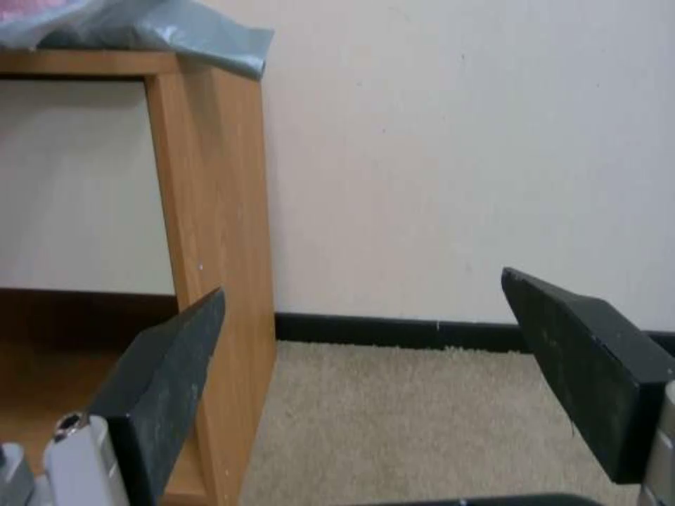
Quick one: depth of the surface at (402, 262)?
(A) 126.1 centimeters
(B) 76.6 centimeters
B
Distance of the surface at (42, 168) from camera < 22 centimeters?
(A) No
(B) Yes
A
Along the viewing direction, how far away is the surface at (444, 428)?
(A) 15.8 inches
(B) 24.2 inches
B
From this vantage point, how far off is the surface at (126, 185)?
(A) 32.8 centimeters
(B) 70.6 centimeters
A
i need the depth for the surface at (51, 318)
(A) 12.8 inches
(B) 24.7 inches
B
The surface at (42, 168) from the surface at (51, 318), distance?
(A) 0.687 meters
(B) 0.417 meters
B
